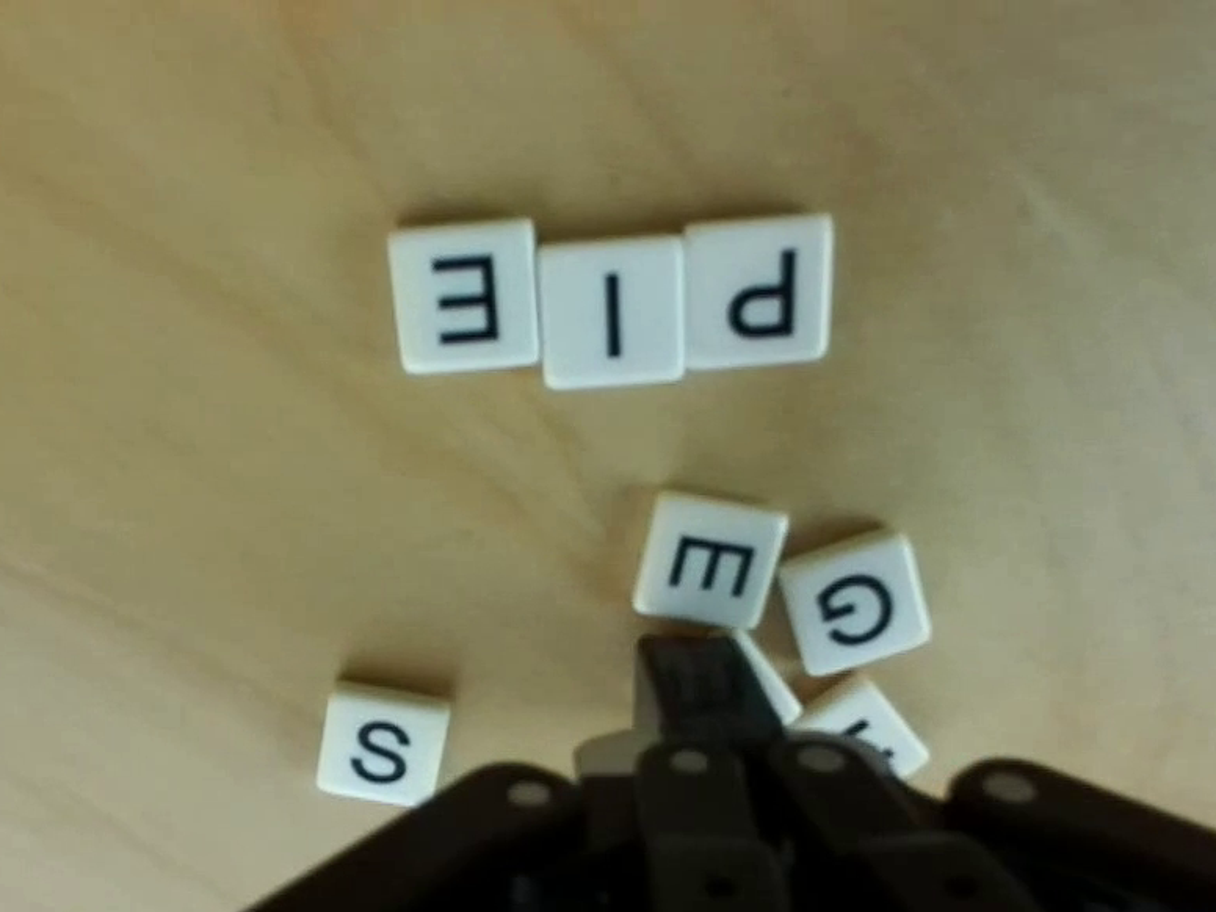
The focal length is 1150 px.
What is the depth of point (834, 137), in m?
0.144
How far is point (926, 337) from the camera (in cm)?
15.4
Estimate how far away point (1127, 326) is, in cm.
15.3
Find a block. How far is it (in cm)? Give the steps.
Pixel: (463, 264)
Edges: (459, 224), (471, 370)
Apparent size = √((471 − 459)² + (370 − 224)²) = 146 px
True size ≈ 1.9 cm
Depth = focal length × true size / apparent size = 1150 × 1.9 / 146 = 15.0 cm
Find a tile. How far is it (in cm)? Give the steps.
Pixel: (610, 284)
Edges: (609, 240), (616, 386)
Apparent size = √((616 − 609)² + (386 − 240)²) = 146 px
True size ≈ 1.9 cm
Depth = focal length × true size / apparent size = 1150 × 1.9 / 146 = 15.0 cm
